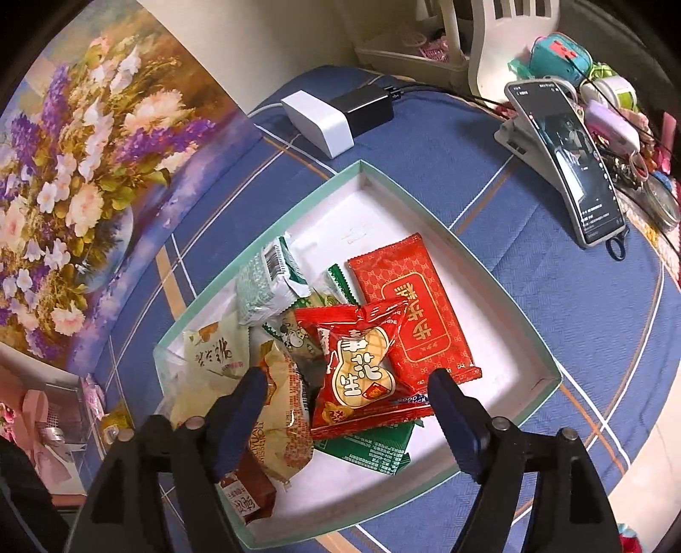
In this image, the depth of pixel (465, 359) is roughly 15.9 centimetres.
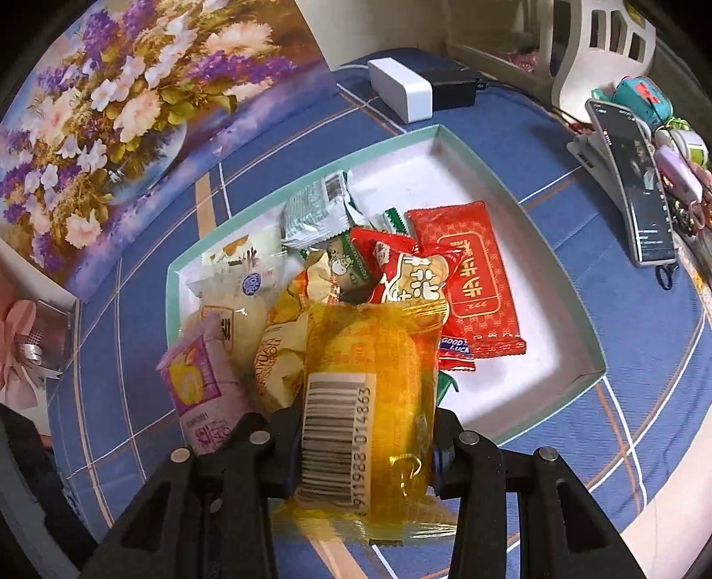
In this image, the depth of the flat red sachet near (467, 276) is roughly 16.7 centimetres.
